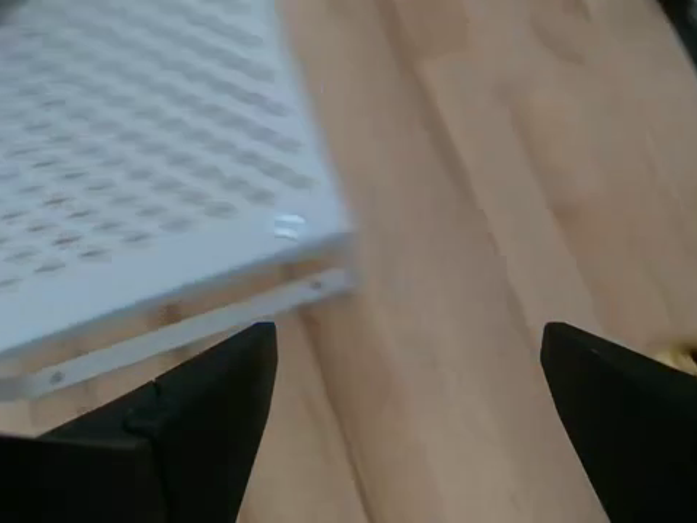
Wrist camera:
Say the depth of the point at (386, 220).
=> It's roughly 31.7 centimeters from the lens.
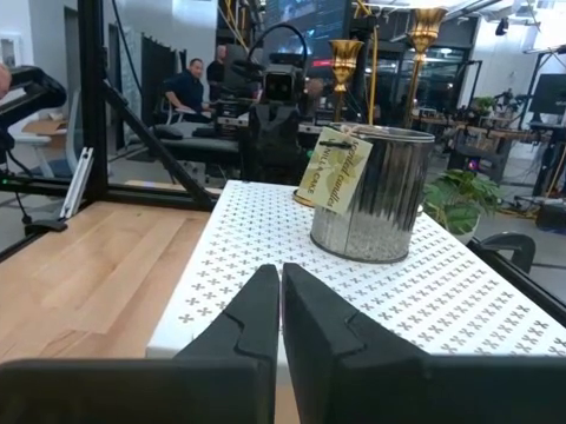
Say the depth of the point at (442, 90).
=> It's roughly 497.7 centimeters from the lens.
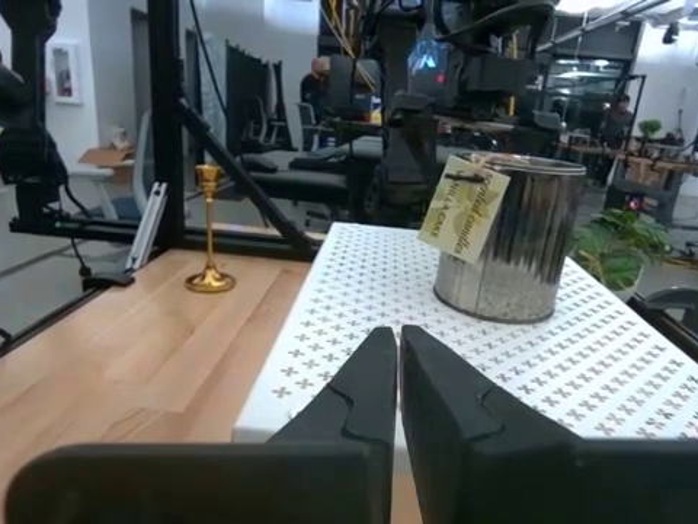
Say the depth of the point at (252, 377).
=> It's roughly 44.8 centimeters from the lens.
